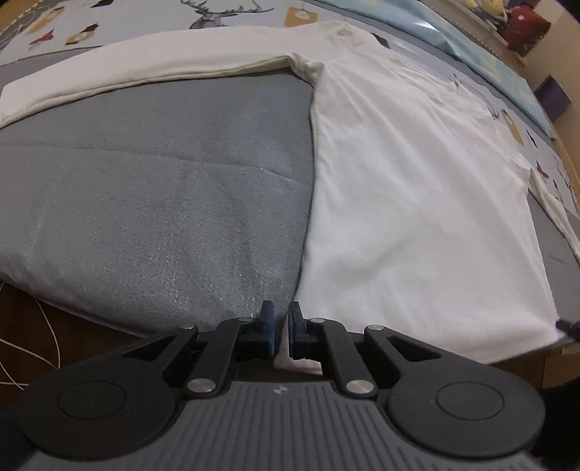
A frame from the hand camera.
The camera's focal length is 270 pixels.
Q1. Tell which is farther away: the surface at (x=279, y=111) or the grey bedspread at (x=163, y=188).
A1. surface at (x=279, y=111)

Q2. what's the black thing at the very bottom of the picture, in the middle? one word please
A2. gripper

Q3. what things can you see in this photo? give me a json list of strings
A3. ["grey bedspread", "white long-sleeved garment", "patterned fabric", "black gripper fingers", "cables", "brown floor"]

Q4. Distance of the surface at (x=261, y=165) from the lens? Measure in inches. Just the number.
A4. 9.3

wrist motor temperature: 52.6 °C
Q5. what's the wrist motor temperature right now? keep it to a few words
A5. 52.6 °C

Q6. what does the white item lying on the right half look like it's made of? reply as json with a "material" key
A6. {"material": "fabric"}

